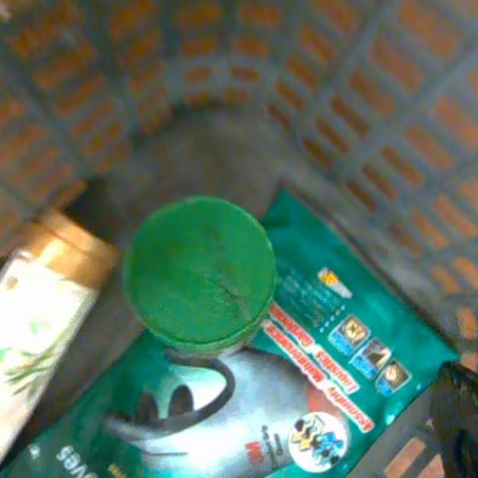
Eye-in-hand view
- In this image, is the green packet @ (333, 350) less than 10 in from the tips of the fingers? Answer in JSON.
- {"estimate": true}
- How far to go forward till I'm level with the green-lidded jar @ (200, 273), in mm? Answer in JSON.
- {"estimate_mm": 102}
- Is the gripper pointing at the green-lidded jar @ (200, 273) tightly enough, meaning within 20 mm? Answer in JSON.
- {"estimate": false}
